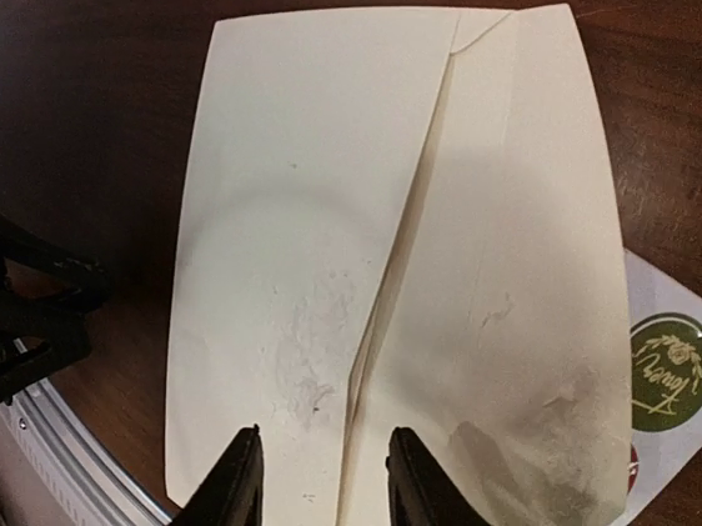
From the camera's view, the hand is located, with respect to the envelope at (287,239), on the right.
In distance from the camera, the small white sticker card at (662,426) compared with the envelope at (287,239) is closer.
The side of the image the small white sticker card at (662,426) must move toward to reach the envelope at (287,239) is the left.
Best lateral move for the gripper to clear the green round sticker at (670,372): left.
